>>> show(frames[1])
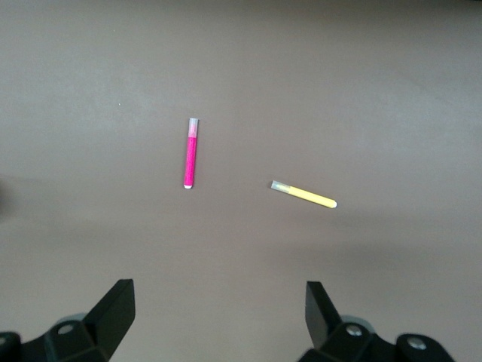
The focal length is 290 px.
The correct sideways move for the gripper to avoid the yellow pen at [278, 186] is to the left.
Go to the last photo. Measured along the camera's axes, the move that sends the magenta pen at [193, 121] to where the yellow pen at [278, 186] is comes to 16 cm to the right, 12 cm down and 2 cm forward.
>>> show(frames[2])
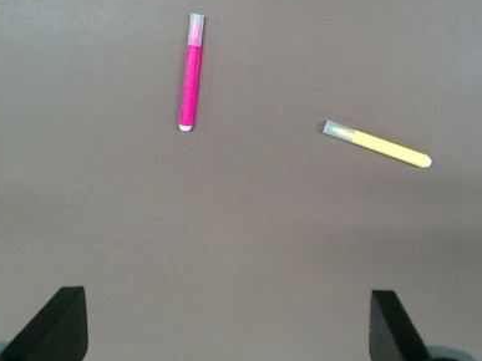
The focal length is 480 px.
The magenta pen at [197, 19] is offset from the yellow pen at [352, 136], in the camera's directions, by 18 cm to the left, 13 cm up and 2 cm back.
